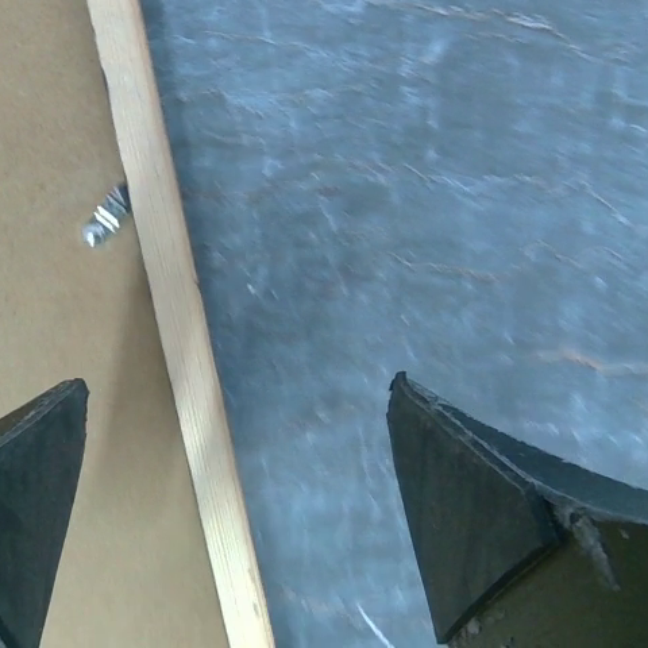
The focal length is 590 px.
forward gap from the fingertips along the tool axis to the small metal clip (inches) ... 2.7
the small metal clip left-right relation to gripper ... left
